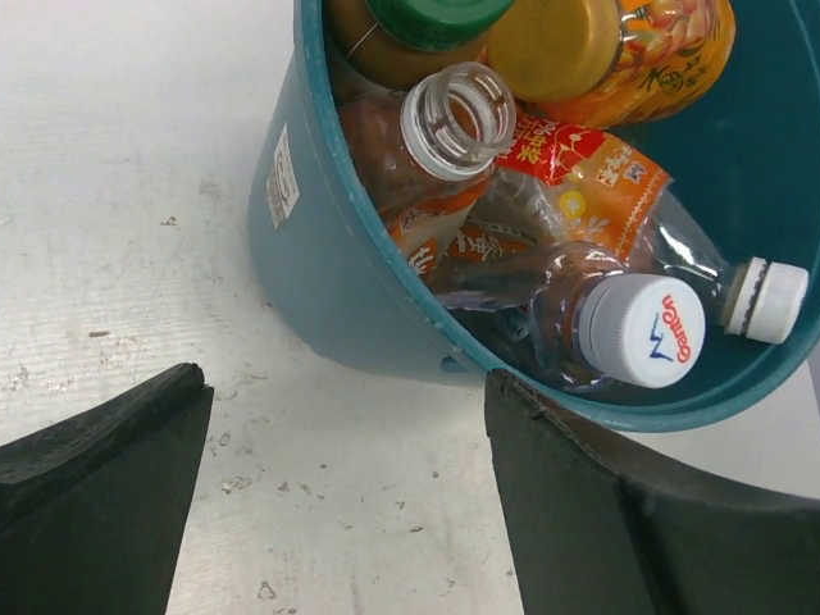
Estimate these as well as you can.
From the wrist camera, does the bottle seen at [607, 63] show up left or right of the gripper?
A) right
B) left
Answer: A
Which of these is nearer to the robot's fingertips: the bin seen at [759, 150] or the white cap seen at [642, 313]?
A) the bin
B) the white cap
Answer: B
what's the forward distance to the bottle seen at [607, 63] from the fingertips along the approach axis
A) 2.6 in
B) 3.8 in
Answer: B
